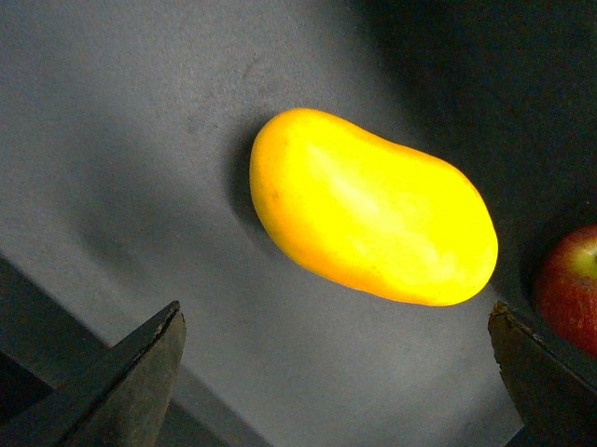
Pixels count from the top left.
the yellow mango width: 53 mm
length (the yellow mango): 99 mm
